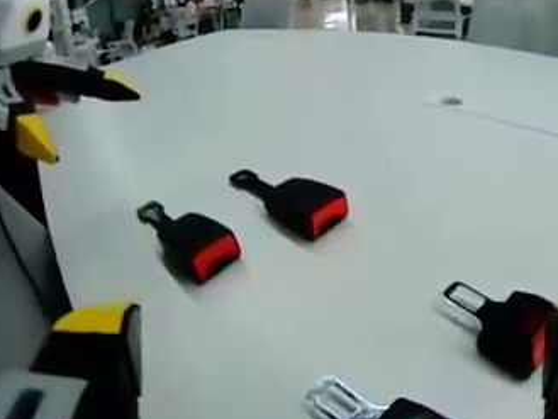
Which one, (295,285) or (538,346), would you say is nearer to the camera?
(538,346)

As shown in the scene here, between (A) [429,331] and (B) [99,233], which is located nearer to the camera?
(A) [429,331]

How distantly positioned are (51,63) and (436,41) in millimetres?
1137

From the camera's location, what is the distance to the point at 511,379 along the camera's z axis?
6.76 inches

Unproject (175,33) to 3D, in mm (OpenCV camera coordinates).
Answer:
(-1604, -2517, 4671)

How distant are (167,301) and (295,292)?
0.346 ft

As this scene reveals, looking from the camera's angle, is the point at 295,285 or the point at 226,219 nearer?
the point at 295,285

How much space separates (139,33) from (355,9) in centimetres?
355.3

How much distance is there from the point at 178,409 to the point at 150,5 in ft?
21.801

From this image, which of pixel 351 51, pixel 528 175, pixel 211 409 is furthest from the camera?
pixel 351 51

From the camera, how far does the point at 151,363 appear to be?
9.04 inches

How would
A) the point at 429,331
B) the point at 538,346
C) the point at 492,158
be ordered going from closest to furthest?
the point at 538,346
the point at 429,331
the point at 492,158

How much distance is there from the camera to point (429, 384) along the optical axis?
7.39 inches

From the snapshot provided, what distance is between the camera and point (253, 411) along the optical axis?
195mm

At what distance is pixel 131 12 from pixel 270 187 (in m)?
6.679

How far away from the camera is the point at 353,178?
1.284 feet

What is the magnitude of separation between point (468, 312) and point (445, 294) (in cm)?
2.3

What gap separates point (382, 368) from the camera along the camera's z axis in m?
0.205

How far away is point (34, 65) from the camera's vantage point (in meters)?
0.278

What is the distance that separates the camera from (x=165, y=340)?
24.7cm

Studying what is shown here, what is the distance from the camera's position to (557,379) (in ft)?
0.215

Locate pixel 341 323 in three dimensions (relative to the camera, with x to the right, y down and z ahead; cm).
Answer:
(4.2, 8.1, 24.1)

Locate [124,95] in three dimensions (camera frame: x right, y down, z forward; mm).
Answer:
(-159, -107, 325)
